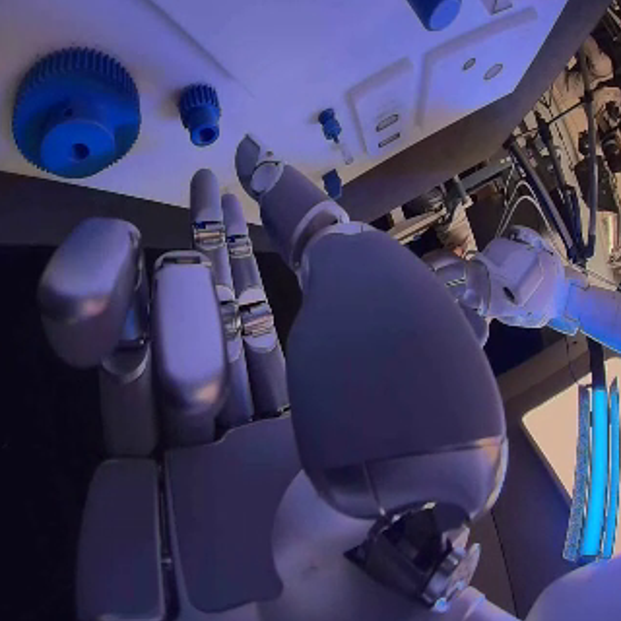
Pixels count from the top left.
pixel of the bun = Not found
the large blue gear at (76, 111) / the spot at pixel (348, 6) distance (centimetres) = 13.3
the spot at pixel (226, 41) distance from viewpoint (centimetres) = 8.9
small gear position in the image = (202, 107)
